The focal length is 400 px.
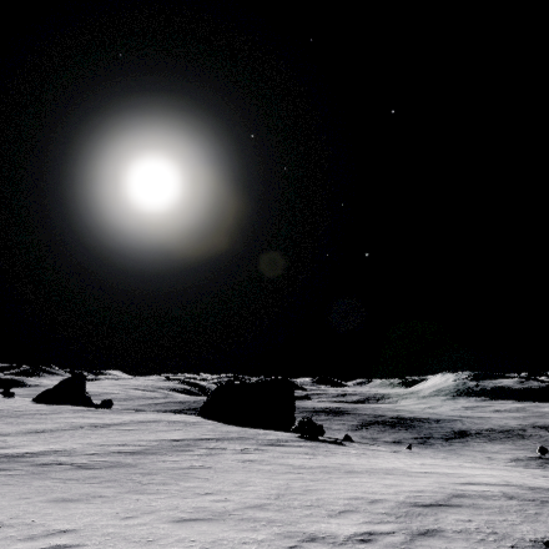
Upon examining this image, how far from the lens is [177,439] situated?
83.5 feet

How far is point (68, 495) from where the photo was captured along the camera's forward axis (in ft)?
36.5

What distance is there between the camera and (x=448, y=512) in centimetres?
892

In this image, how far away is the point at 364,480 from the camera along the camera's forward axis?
511 inches

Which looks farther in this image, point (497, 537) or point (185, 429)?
point (185, 429)

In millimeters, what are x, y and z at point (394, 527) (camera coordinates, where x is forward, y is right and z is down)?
(7775, 2485, 5205)

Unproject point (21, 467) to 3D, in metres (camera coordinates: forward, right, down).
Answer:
(15.92, -9.61, 7.55)

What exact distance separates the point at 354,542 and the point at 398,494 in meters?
4.64

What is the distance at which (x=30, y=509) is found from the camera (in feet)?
31.8

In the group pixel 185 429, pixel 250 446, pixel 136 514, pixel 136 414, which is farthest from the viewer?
pixel 136 414

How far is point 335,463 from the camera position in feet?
56.4

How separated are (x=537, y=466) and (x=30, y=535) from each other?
65.8m

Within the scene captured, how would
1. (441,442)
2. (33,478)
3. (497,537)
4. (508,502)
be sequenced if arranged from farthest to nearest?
(441,442), (33,478), (508,502), (497,537)

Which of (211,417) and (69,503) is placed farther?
(211,417)

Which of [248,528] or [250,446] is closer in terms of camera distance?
[248,528]

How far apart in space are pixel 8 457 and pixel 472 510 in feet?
63.7

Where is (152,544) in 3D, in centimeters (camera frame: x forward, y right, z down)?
(693, -206, 473)

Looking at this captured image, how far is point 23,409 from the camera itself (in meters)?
49.8

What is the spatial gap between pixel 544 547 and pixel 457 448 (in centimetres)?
6922

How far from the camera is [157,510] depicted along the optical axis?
366 inches

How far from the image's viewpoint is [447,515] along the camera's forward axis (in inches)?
338

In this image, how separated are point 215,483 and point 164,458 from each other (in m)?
6.07

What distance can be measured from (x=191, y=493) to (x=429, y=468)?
11.0 metres
